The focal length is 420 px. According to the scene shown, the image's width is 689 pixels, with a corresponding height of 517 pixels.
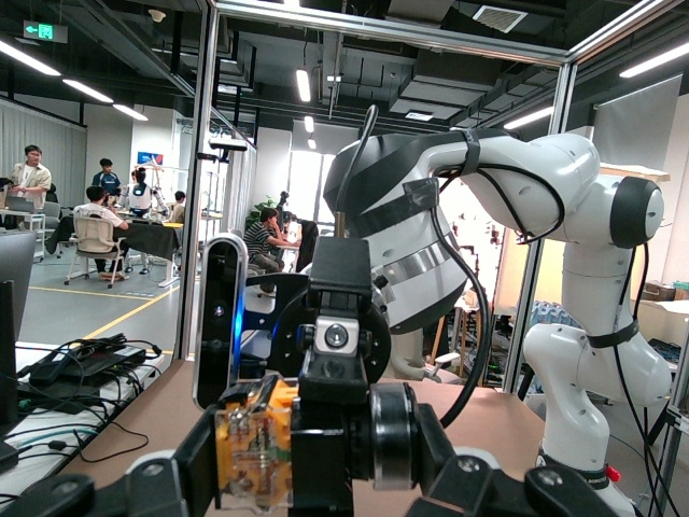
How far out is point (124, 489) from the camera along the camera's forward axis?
10.5cm

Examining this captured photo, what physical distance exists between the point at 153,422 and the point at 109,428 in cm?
9.7

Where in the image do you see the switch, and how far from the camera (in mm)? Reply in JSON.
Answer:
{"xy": [253, 447], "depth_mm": 133}

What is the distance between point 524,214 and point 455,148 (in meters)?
0.15

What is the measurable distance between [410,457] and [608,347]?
74.7 centimetres

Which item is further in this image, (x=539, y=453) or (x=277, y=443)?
(x=539, y=453)

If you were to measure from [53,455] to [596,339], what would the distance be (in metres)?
1.10

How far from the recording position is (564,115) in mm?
1417

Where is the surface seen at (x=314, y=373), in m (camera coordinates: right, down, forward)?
(-0.011, 0.037, 0.142)

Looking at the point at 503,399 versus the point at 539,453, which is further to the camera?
the point at 503,399

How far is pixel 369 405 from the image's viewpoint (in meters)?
0.14

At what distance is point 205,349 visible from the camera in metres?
0.25

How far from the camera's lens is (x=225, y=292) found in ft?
0.81

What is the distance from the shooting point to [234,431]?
0.438 feet

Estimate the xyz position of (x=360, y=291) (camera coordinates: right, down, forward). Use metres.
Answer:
(0.005, 0.012, 0.175)

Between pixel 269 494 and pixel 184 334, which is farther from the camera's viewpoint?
pixel 184 334

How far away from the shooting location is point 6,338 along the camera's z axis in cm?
91.3

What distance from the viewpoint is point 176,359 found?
1.43m
